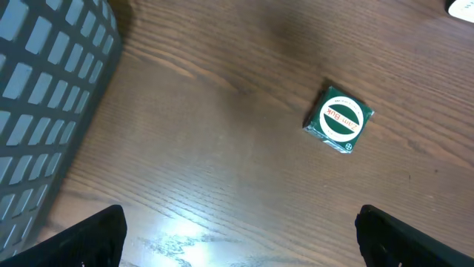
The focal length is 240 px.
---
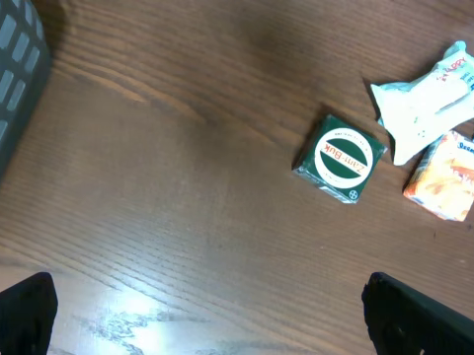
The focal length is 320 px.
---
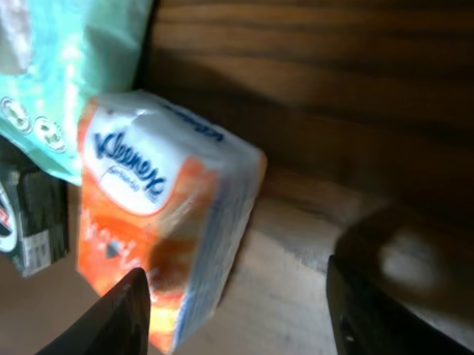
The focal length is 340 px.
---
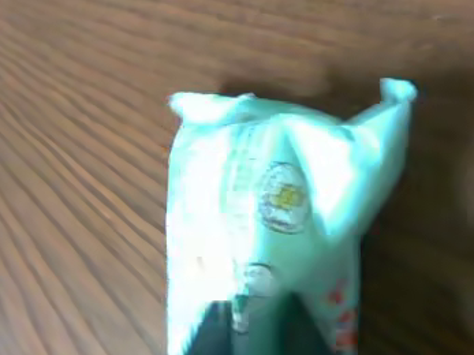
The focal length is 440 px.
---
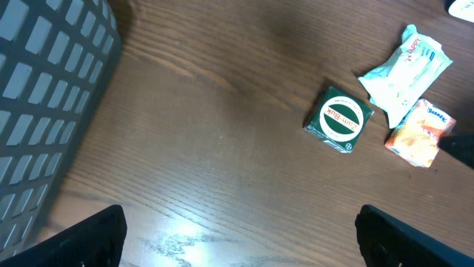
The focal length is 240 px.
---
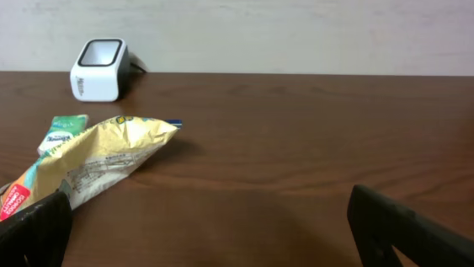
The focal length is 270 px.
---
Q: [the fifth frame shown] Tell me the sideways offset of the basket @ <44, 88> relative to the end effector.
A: About 15.8 cm left, I think.
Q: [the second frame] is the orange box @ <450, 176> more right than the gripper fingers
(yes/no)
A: yes
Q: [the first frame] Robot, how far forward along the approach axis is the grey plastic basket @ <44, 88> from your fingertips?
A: That'd be 12.3 cm.
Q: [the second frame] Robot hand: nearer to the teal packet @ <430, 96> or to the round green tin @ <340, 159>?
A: The round green tin is nearest.
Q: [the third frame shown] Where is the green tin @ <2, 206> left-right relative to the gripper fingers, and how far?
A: Something like 10.7 cm left.
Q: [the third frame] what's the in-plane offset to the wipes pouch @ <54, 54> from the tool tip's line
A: 5.1 cm left and 6.1 cm up to line up with the wipes pouch @ <54, 54>.
